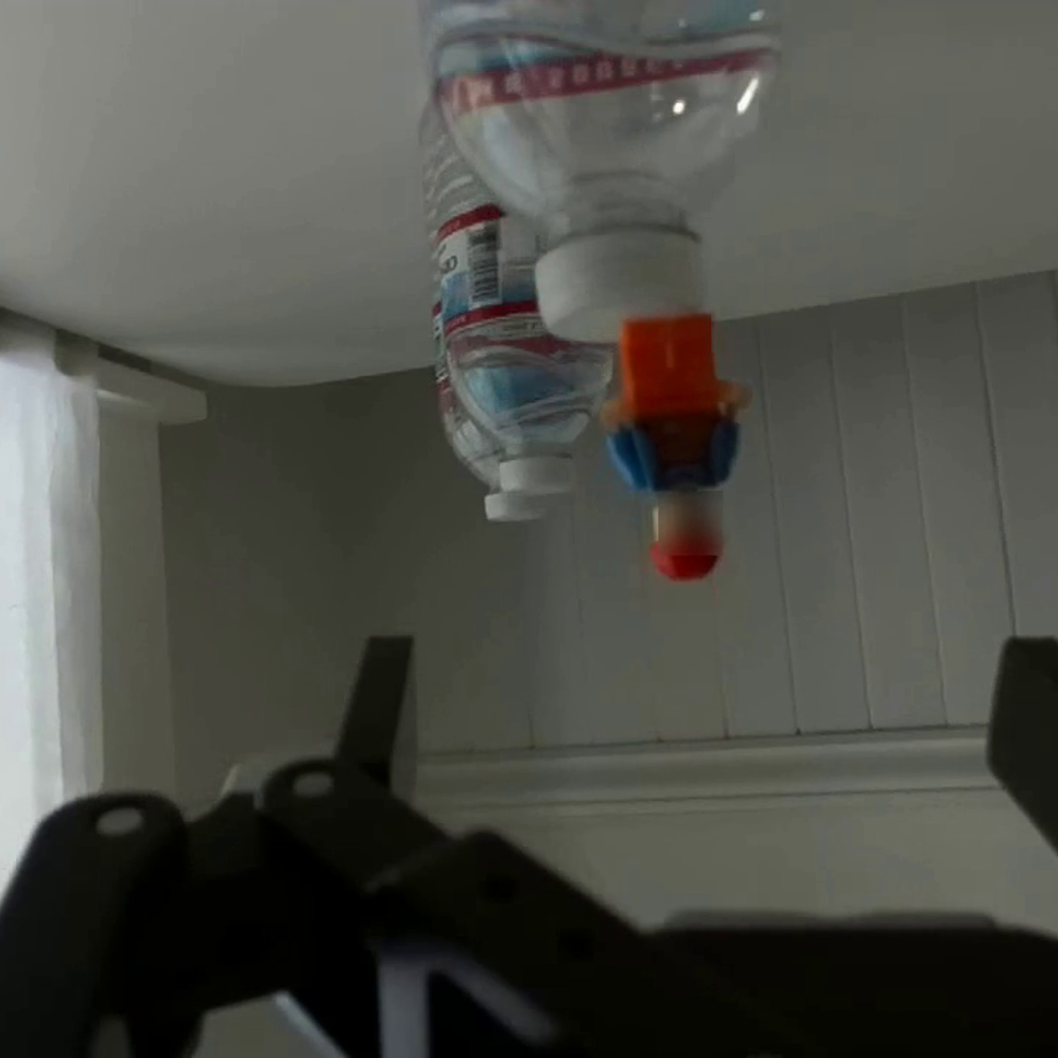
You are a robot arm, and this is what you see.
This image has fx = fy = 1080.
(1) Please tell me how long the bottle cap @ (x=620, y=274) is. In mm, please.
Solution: 27 millimetres
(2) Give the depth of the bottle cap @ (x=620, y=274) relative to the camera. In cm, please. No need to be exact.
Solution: 17 centimetres
